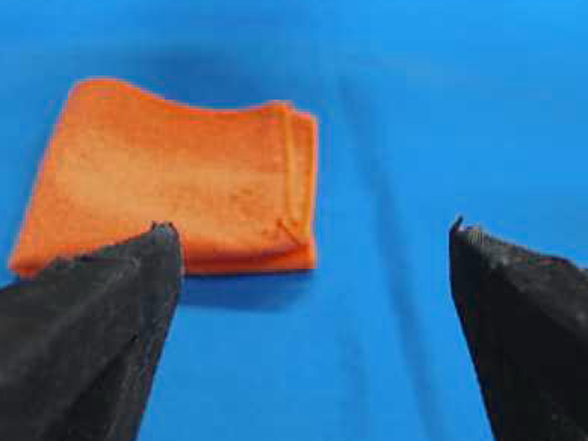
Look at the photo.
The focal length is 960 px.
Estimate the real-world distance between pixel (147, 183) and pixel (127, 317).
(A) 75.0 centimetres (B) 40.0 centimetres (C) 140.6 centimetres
B
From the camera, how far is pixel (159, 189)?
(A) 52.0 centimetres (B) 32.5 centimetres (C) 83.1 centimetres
A
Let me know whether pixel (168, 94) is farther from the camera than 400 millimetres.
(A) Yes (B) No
A
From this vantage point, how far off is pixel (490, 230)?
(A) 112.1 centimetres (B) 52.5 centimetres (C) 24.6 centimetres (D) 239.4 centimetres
B
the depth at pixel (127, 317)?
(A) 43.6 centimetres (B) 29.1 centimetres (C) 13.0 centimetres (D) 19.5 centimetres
C
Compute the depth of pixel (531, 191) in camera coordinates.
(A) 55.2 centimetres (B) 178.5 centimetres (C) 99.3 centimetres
A
